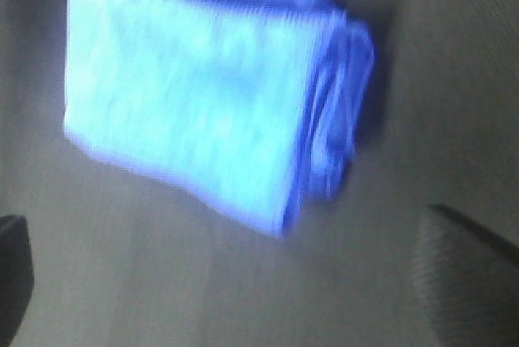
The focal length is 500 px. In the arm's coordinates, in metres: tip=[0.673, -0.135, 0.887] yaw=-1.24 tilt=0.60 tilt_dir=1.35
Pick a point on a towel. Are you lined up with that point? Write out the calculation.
Towel: at (216, 73)
Spot straight below the gripper: (365, 163)
Gap right in the picture ≈ -0.066 m
Gap up in the picture ≈ 0.044 m
Picture right, in the arm's axes = (cos(yaw), sin(yaw)) = (cos(-1.24), sin(-1.24)) = (0.325, -0.946)
Picture up, in the arm's axes = (-sin(yaw), cos(yaw)) = (0.946, 0.325)
Move = gap right × picture right + gap up × picture up = -0.066 × (0.325, -0.946) + 0.044 × (0.946, 0.325) = (0.020, 0.077) m
New position = tip + move = (0.673, -0.135) + (0.020, 0.077) = (0.693, -0.058) m
Length of the move = √(0.020² + 0.077²) = 0.080 m
Lined up (within 0.02 m)? 0.080 ≥ 0.02, so no
